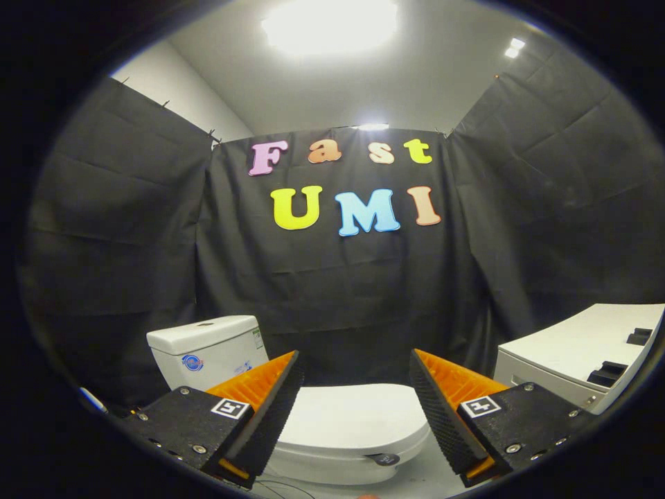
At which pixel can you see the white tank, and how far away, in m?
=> (209,350), 0.43m
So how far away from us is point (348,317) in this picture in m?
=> 1.23m
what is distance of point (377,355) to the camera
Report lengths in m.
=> 1.17m
